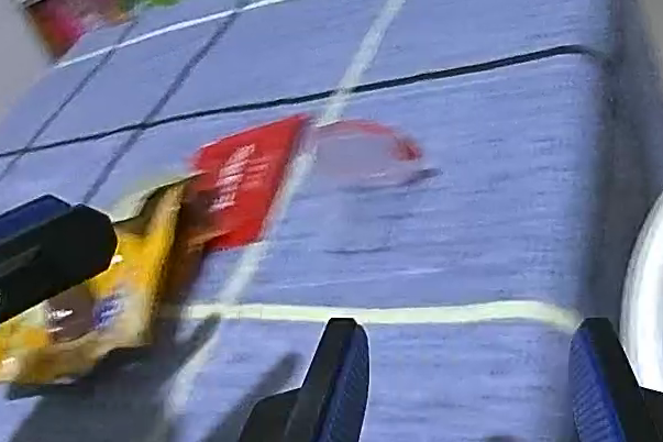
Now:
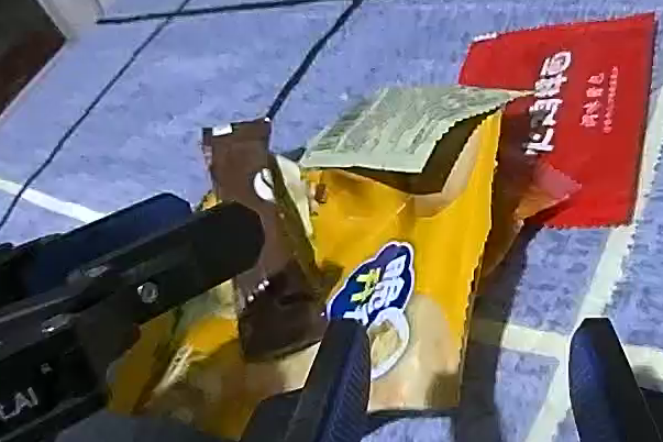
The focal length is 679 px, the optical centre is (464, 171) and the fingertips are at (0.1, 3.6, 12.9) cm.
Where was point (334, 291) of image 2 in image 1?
[98, 305]
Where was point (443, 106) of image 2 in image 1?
[160, 182]
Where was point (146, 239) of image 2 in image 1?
out of view
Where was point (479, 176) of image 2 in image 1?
[167, 219]
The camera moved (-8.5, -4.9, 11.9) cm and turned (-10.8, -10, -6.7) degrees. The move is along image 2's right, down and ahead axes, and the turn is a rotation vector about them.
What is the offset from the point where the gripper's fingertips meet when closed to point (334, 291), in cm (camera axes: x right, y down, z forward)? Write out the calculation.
Match in image 1: (98, 305)
Lens distortion: large, but it mostly cancels out here
With the camera's turn undone = (98, 305) rotated by (10.8, 10, 6.7) degrees = (238, 137)
Shift in y = 137 − 291 = -154 px
Pixels from centre = 137 − 171 = -34 px
Depth = (focal length × move down − pixels from centre × move ahead) / shift = (679 × (-4.9) − (-34) × 11.9) / (-154) = (-3327.1 − (-404.6)) / (-154) = -2922.5 / (-154) = 19.0 cm
Right of the camera = (x − centre x) × depth / focal length = (334 − 464) × 19.0 / 679 = -3.6 cm
Down from the camera = (y − centre y) × depth / focal length = (291 − 171) × 19.0 / 679 = 3.4 cm
Offset = (right, down, depth) − fingertips = (-3.6, 3.4, 19.0) − (0.1, 3.6, 12.9) = (-3.7, -0.2, 6.1) cm
Between the fingers? no
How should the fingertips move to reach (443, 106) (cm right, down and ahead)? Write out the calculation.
Match in image 1: (160, 182)
Lens distortion: too large to triangulate
Depth by eye ≈ 19.5 cm
Right of the camera = (x − centre x) × depth / focal length = (443 − 464) × 19.5 / 679 = -0.6 cm
Down from the camera = (y − centre y) × depth / focal length = (106 − 171) × 19.5 / 679 = -1.9 cm
Offset = (right, down, depth) − fingertips = (-0.6, -1.9, 19.5) − (0.1, 3.6, 12.9) = (-0.7, -5.5, 6.6) cm
Between the fingers? no
